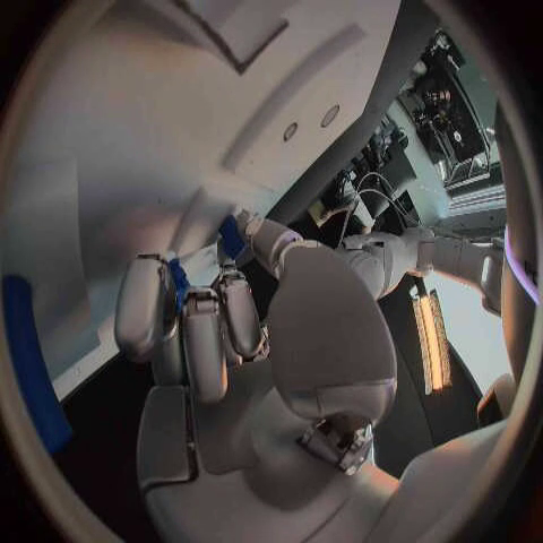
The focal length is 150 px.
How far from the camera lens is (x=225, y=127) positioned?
61 mm

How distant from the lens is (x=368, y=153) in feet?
1.660

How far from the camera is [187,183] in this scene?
0.233ft

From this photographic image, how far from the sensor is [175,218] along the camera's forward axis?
8.5cm

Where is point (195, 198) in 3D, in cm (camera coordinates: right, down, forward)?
(-4.5, -3.6, 8.5)

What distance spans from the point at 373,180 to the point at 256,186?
0.689 meters

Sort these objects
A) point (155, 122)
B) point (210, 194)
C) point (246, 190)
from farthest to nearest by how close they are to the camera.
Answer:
1. point (246, 190)
2. point (210, 194)
3. point (155, 122)

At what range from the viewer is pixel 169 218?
7.9cm

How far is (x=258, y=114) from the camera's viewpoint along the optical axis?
0.067m

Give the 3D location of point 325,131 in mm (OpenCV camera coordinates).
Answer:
(59, -115, 126)

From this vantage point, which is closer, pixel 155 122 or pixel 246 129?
pixel 155 122

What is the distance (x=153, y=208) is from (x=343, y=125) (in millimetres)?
209

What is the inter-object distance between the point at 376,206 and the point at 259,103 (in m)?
1.391

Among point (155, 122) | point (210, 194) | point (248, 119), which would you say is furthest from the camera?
point (210, 194)

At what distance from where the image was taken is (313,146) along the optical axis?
0.140m

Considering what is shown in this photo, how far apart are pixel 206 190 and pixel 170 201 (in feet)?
0.079

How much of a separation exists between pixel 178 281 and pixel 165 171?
0.085 metres

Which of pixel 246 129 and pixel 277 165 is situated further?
pixel 277 165

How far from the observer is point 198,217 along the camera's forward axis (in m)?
0.097

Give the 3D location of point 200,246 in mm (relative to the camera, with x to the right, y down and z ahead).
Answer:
(-60, -18, 131)

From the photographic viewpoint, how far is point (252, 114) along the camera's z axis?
0.065 m

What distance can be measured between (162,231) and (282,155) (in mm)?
101

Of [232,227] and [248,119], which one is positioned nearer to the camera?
[248,119]
